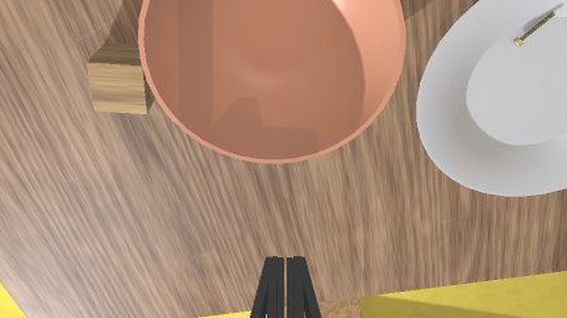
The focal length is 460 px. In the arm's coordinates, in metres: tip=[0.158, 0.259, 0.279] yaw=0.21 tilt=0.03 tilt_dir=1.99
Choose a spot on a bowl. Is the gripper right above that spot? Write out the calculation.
Bowl: at (271, 37)
Spot straight below the gripper: (286, 33)
Offset right in the picture ≈ -0.009 m
Offset up in the picture ≈ -0.003 m
Picture right, in the arm's axes = (cos(yaw), sin(yaw)) = (cos(0.21), sin(0.21)) = (0.978, 0.208)
Picture up, in the arm's axes = (-sin(yaw), cos(yaw)) = (-0.208, 0.978)
Move = offset right × picture right + offset up × picture up = -0.009 × (0.978, 0.208) + (-0.003) × (-0.208, 0.978) = (-0.008, -0.005) m
Goal = tip + move = (0.158, 0.259) + (-0.008, -0.005) = (0.150, 0.254) m
Distance to move = √((-0.008)² + (-0.005)²) = 0.009 m
Lined up (within 0.02 m)? 0.009 < 0.02, so yes
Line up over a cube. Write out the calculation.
Cube: at (119, 80)
Spot straight below the gripper: (286, 33)
Offset right in the picture ≈ -0.100 m
Offset up in the picture ≈ -0.020 m
Picture right, in the arm's axes = (cos(yaw), sin(yaw)) = (cos(0.21), sin(0.21)) = (0.978, 0.208)
Picture up, in the arm's axes = (-sin(yaw), cos(yaw)) = (-0.208, 0.978)
Move = offset right × picture right + offset up × picture up = -0.100 × (0.978, 0.208) + (-0.020) × (-0.208, 0.978) = (-0.094, -0.040) m
Goal = tip + move = (0.158, 0.259) + (-0.094, -0.040) = (0.064, 0.219) m
Distance to move = √((-0.094)² + (-0.040)²) = 0.102 m
Lined up before the move (within 0.02 m)? 0.102 ≥ 0.02, so no
